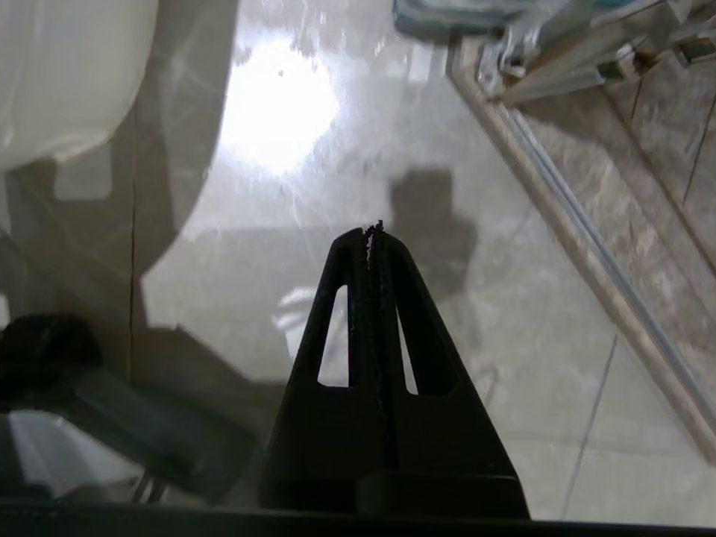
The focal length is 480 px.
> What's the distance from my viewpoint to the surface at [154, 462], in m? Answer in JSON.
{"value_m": 0.403}
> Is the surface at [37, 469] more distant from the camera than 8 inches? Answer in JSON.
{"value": true}
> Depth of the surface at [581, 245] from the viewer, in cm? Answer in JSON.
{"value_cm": 53.5}
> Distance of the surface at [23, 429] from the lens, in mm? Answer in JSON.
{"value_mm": 353}
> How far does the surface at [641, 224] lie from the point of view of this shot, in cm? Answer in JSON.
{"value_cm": 53.1}
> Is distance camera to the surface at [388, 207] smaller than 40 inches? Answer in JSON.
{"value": true}
